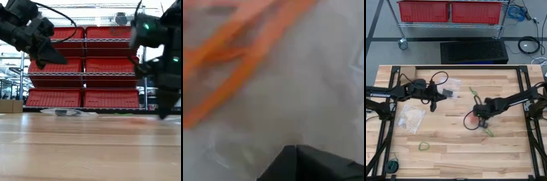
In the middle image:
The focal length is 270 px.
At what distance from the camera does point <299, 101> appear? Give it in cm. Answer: That's 10.8 cm.
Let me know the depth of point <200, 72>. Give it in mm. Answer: Its depth is about 104 mm.
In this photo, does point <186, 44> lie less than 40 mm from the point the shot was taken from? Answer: No.
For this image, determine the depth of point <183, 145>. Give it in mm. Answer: Roughly 105 mm.
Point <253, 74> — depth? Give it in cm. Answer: Point <253, 74> sits about 10.6 cm away.
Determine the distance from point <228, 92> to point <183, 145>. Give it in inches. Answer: Best guess: 1.1 in.
